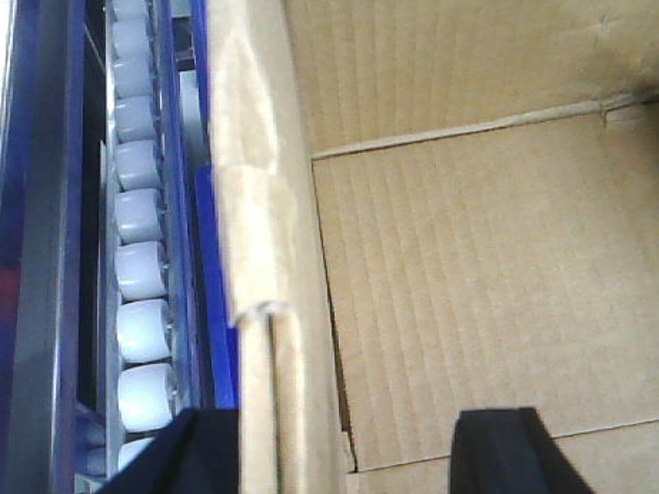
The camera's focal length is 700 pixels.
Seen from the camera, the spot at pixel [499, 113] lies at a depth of three hundred twenty-seven millimetres.
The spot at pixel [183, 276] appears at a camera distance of three hundred seventy millimetres.
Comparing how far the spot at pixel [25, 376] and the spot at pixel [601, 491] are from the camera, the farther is the spot at pixel [25, 376].
